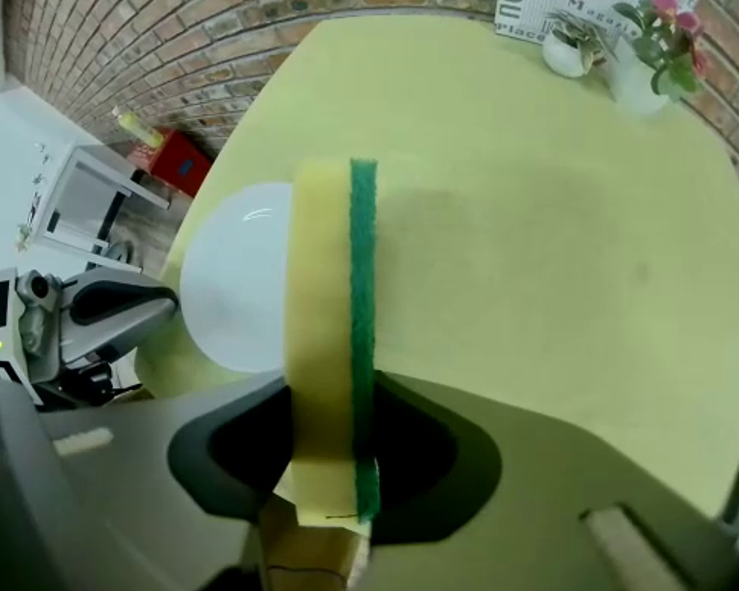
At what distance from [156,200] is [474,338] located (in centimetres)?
182.8

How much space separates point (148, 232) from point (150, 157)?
0.954 meters

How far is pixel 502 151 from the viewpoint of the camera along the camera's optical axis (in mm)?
158

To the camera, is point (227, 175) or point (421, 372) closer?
point (421, 372)

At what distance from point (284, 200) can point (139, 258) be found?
1.818m

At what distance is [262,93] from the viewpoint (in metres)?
0.209

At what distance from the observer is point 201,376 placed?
6.47 inches

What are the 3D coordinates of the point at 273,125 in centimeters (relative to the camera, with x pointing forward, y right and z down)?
(19.6, -10.1, -18.3)

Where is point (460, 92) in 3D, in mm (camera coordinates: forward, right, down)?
(171, 97, -194)

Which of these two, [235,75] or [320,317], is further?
[235,75]

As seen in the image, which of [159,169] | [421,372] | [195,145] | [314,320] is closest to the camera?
[314,320]

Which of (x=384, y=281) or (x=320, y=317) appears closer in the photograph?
(x=320, y=317)

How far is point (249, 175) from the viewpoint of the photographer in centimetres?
18.9

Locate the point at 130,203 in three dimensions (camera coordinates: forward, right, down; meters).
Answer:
(1.257, -2.033, -0.725)

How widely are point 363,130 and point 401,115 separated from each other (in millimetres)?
39

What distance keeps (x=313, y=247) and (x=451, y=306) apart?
0.336ft

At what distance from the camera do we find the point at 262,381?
80 mm

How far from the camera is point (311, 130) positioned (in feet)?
0.611

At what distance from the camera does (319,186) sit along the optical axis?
87 mm

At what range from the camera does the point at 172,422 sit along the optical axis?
4.4 cm

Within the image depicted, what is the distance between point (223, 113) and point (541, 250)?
2.897 ft

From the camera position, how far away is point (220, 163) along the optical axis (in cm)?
19.9

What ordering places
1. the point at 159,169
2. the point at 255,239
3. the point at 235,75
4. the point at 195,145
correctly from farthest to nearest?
the point at 195,145 > the point at 159,169 > the point at 235,75 > the point at 255,239
